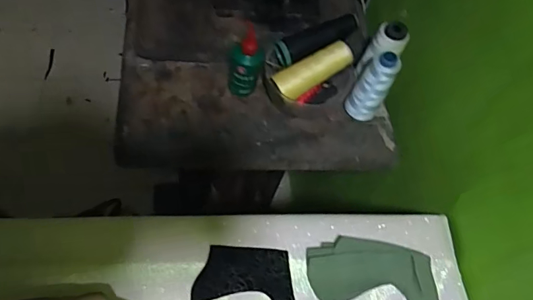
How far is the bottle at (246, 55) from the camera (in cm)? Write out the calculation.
Edge pixels: (248, 24), (247, 96)
True span ≈ 10.0 cm
Span in the image = √((248 - 247)² + (96 - 24)²) = 72 px
Focal length ≈ 450 px
Distance = focal length · true span / span in the image = 450 · 10.0 / 72 = 62.5 cm
